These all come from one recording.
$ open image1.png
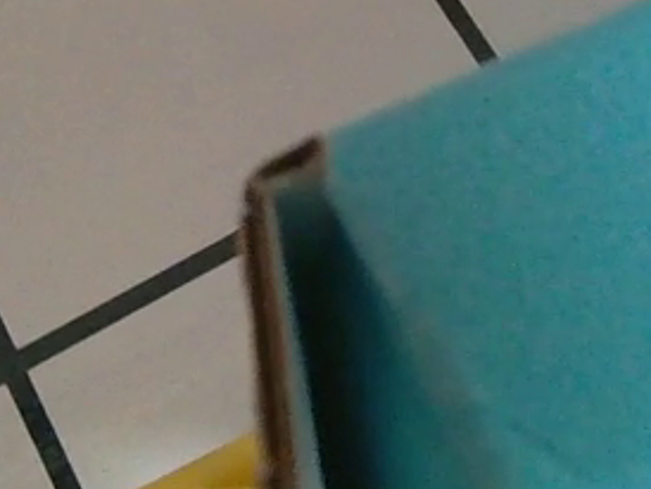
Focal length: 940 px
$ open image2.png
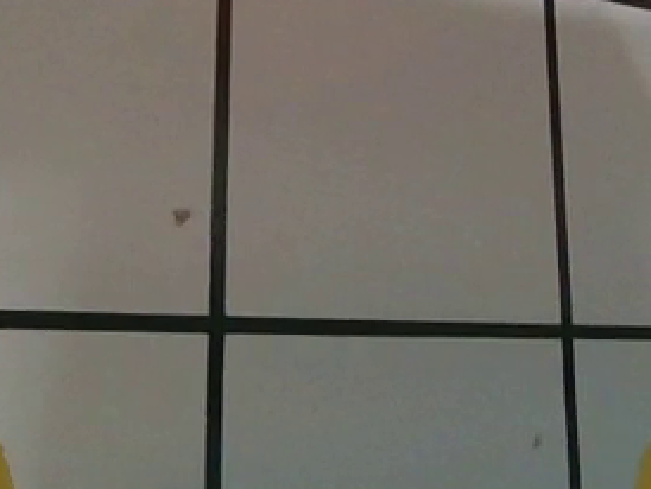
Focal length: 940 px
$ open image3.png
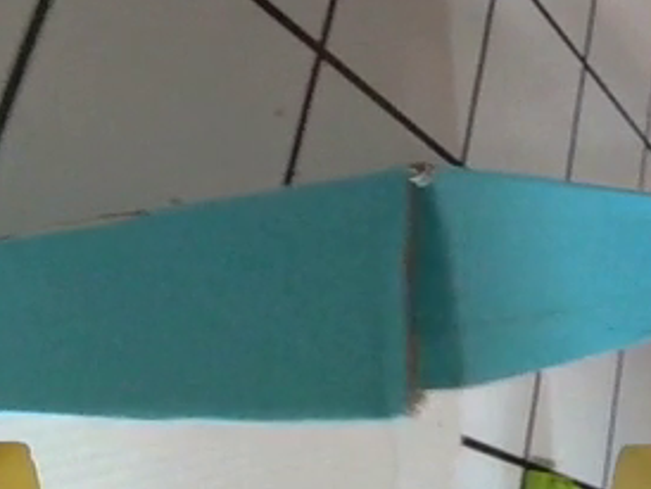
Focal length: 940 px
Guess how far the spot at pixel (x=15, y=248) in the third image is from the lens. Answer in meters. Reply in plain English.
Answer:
That's 0.158 meters.
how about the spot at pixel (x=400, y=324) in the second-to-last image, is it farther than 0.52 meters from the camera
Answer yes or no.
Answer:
no
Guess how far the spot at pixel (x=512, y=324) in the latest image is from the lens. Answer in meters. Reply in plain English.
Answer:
Close to 0.126 meters.
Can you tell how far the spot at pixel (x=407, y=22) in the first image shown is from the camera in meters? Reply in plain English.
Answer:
0.173 meters from the camera.
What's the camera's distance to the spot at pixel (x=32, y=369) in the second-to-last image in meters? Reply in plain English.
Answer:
0.194 meters or so.
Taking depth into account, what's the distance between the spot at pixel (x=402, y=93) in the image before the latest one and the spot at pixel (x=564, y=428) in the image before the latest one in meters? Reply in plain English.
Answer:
Straight line: 0.097 meters.
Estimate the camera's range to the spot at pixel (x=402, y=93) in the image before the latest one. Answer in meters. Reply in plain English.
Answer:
Looks like 0.241 meters.
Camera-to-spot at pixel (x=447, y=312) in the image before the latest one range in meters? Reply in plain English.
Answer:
Looks like 0.241 meters.
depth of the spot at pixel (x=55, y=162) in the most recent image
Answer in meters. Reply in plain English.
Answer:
Somewhere near 0.221 meters.
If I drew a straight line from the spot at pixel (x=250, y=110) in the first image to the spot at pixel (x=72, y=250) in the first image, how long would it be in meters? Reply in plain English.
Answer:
approx 0.040 meters
